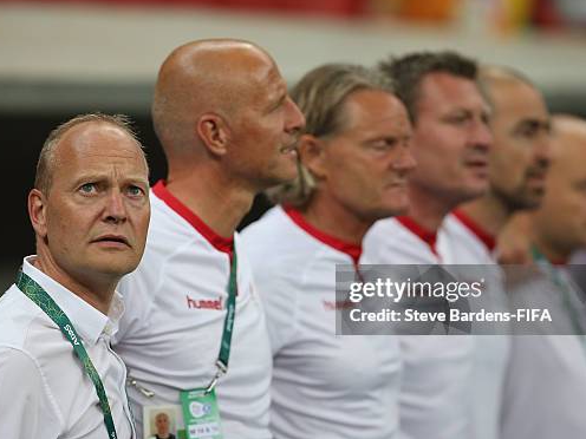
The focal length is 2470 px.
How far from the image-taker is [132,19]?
1087cm

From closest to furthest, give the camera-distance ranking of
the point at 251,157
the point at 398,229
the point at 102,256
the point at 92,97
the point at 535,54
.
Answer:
the point at 102,256, the point at 251,157, the point at 398,229, the point at 92,97, the point at 535,54

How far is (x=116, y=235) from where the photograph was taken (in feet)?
14.0

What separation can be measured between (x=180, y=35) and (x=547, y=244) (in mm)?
3137

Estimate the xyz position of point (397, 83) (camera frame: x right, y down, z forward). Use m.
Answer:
(0.29, -0.38, 6.94)

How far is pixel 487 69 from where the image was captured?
7975mm

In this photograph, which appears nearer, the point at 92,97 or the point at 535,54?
the point at 92,97

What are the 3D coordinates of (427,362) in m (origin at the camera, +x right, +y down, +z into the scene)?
(0.35, 0.37, 6.40)

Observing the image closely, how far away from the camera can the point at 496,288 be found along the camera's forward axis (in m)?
7.16

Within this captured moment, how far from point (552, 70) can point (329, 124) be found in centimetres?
673

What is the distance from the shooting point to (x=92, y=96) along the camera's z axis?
30.7ft

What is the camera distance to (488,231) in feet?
24.6

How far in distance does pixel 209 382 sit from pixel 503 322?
7.13 ft

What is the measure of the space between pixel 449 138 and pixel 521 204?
2.28 feet

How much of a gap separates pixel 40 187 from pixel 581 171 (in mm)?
3927

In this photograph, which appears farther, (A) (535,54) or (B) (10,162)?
(A) (535,54)

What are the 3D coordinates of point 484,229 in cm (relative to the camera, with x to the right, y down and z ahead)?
(58, 3, 751)

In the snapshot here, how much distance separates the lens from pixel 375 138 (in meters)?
6.11

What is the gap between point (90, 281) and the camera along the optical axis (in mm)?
4309

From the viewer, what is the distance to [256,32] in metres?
11.6

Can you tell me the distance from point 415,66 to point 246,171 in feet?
6.12

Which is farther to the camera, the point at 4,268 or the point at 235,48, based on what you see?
the point at 4,268

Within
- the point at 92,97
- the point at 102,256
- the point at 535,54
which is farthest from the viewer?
the point at 535,54
